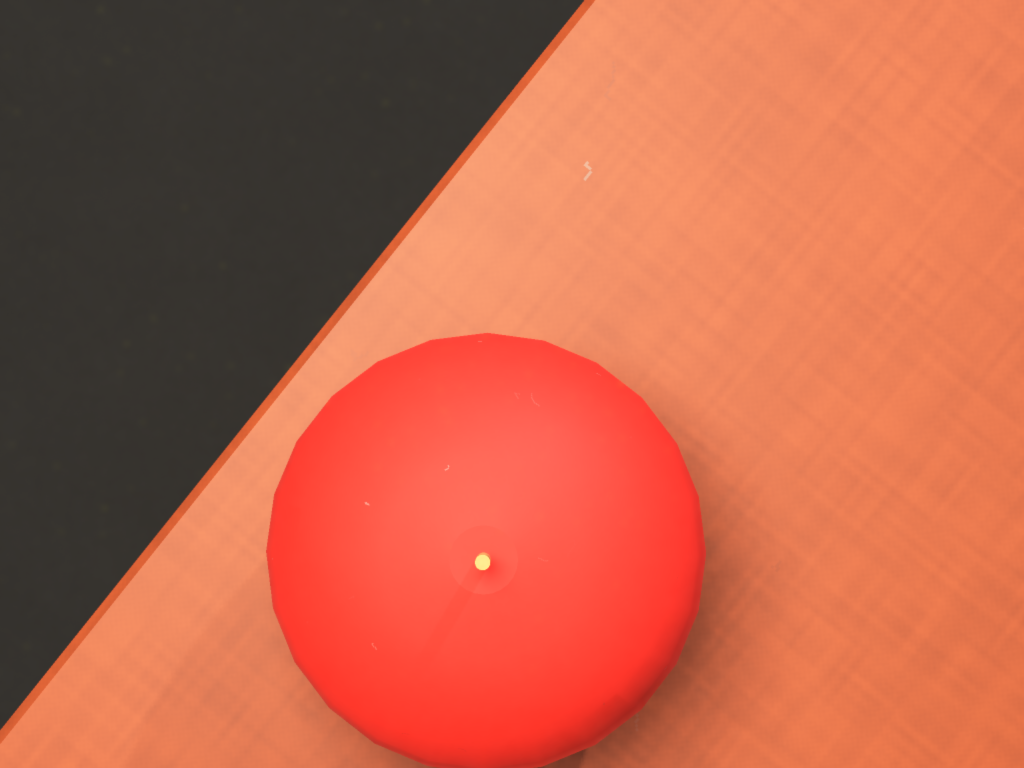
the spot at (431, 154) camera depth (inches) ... 49.9
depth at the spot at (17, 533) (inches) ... 49.6
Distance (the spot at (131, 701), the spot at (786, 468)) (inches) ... 5.6
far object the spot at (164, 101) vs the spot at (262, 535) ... spot at (164, 101)
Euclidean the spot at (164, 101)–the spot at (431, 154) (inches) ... 6.3
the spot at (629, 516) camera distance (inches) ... 14.6
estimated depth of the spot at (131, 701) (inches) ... 17.2
